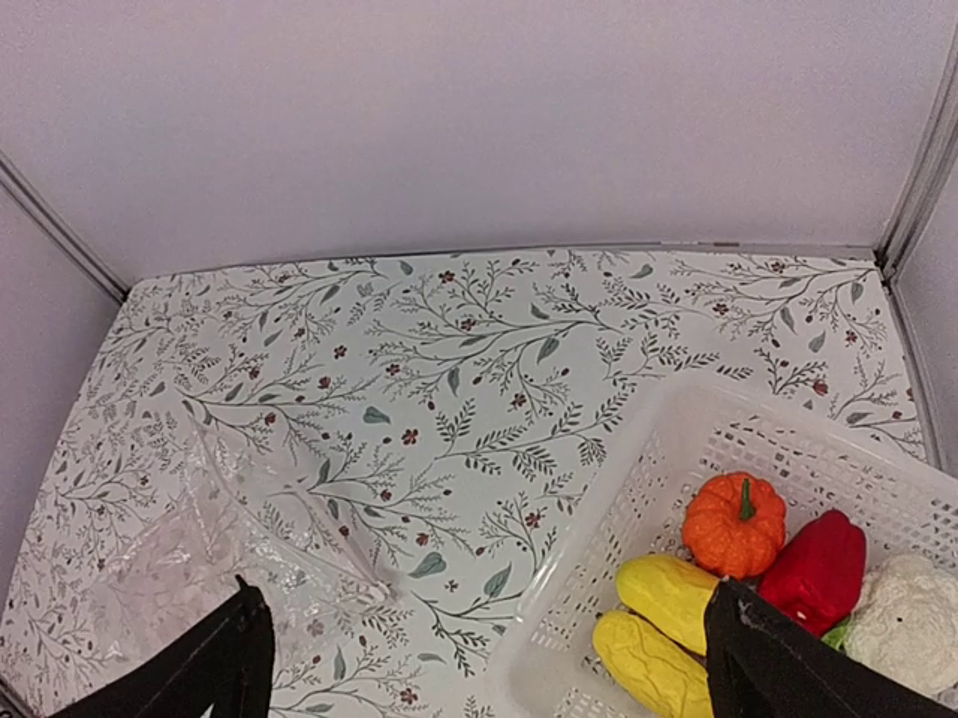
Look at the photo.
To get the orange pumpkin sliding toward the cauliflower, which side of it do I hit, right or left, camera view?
left
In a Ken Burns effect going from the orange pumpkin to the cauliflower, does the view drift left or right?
right
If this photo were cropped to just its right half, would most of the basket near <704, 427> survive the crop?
yes
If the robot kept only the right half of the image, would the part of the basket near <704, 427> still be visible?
yes
